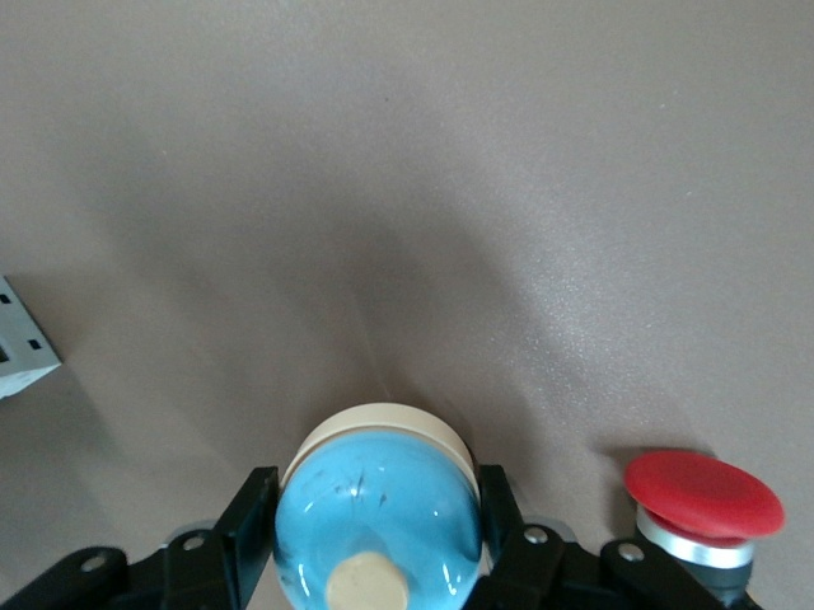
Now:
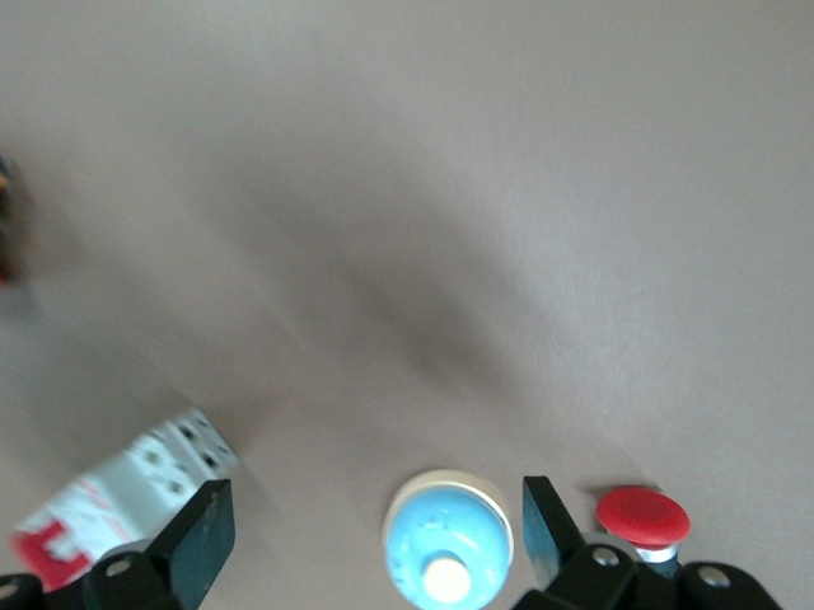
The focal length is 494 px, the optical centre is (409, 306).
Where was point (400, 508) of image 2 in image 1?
[309, 462]
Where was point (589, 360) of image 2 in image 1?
[636, 250]
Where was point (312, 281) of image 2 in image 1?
[207, 80]
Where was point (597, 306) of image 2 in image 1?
[659, 164]
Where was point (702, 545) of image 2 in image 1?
[773, 558]
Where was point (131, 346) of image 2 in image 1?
out of view
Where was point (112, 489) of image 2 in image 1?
out of view
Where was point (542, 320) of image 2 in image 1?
[570, 179]
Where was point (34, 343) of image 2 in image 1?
out of view
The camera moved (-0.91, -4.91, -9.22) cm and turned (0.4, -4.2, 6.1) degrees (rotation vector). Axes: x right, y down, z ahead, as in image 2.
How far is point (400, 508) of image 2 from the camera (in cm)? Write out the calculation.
In image 1: (309, 462)
Lens distortion: small
With the camera's turn undone = (309, 462) rotated by (-0.4, 4.2, -6.1) degrees = (363, 472)
Disparity in x = 363 - 400 = -37 px
Pixels from centre = 363 - 409 = -46 px
Depth = (focal length * move right - pixels from centre * move ahead) / disparity = (494 * (-0.91) - (-46) * (-9.22)) / (-37) = (-449.54 - 424.12) / (-37) = -873.66 / (-37) = 23.6 cm
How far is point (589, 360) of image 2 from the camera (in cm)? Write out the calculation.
In image 1: (636, 250)
Lens distortion: small
With the camera's turn undone = (636, 250) rotated by (-0.4, 4.2, -6.1) degrees = (674, 225)
Disparity in y = 225 - 360 = -135 px
Pixels from centre = 225 - 306 = -81 px
Depth = (focal length * move down - pixels from centre * move ahead) / disparity = (494 * (-4.91) - (-81) * (-9.22)) / (-135) = (-2425.54 - 746.82) / (-135) = -3172.36 / (-135) = 23.5 cm
